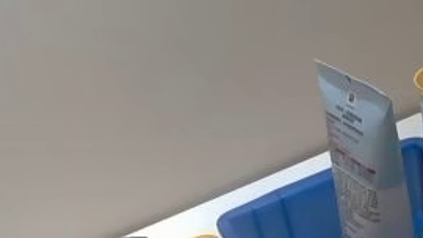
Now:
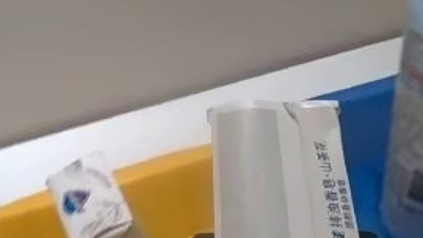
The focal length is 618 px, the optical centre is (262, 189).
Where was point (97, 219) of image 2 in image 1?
out of view
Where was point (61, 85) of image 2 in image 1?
[63, 213]
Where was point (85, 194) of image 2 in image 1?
out of view
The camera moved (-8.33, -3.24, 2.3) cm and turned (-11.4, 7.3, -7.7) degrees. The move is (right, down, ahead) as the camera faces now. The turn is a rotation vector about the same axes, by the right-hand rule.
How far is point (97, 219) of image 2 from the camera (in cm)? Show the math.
Same point in image 1: out of view, so can't triangulate
Estimated depth ≈ 32.7 cm
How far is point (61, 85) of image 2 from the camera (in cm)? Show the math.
Same point in image 1: (63, 213)
Lens distortion: small
Corrected for the turn = (63, 213) rotated by (11.4, -7.3, 7.7) degrees = (-25, 53)
Disparity in x = -25 - 61 = -86 px
Pixels from centre = -25 - 262 = -287 px
Depth = (focal length × move right - pixels from centre × move ahead) / disparity = (618 × (-8.33) - (-287) × 2.3) / (-86) = (-5147.94 - (-660.1)) / (-86) = -4487.84 / (-86) = 52.2 cm
